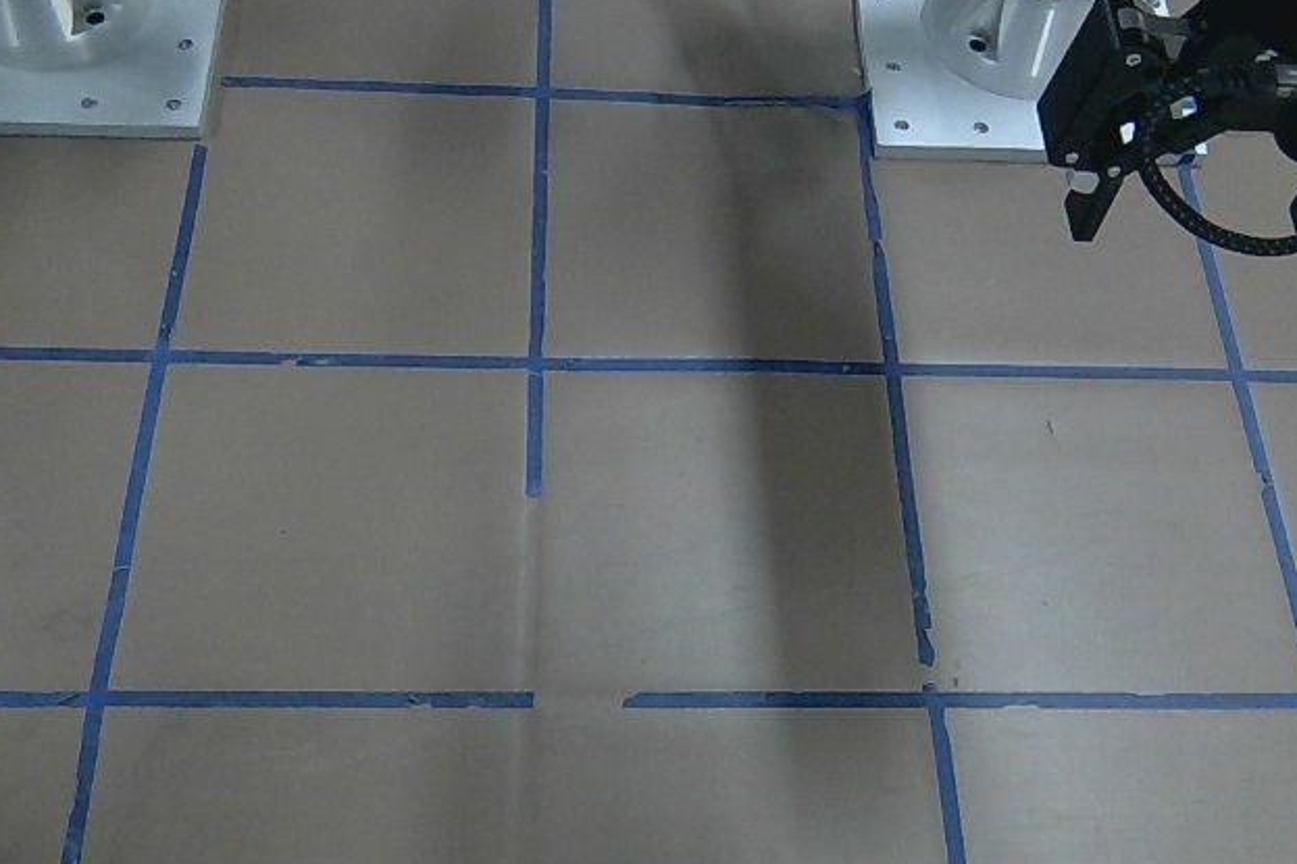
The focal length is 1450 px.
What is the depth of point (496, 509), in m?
0.914
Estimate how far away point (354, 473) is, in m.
0.923
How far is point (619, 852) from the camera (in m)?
0.807
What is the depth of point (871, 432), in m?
0.952
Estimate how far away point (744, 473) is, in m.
0.938
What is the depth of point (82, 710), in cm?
83.5
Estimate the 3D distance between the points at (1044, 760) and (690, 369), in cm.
33.9
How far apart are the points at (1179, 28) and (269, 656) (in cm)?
60.8
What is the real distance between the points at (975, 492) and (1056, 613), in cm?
9.5
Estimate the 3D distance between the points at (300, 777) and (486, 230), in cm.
41.1
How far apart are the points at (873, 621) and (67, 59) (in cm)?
70.8
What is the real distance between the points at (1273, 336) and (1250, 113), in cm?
56.5
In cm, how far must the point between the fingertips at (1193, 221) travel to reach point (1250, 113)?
8.2
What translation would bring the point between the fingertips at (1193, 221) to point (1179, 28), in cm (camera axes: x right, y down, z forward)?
-3.9, -4.8, -9.1
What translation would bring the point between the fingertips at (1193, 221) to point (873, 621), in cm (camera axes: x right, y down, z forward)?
-7.6, 18.7, 31.8
